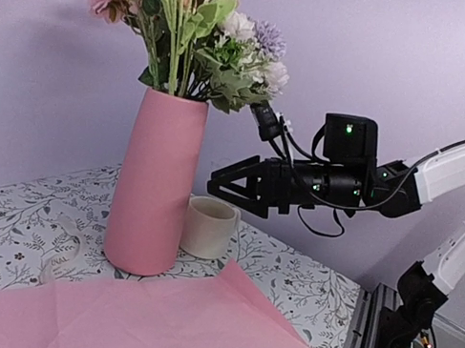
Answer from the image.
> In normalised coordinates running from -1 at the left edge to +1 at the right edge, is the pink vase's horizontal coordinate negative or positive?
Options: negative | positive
negative
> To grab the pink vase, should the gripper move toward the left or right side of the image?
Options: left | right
left
